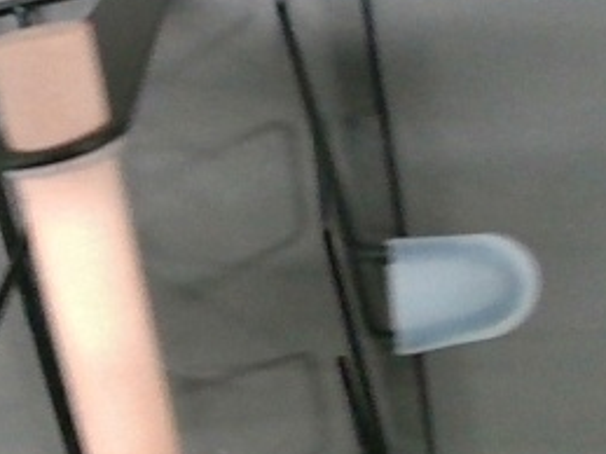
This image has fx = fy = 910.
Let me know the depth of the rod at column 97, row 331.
about 12.3 centimetres
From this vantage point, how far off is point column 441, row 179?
about 30.9 centimetres
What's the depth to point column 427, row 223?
about 31.4 centimetres
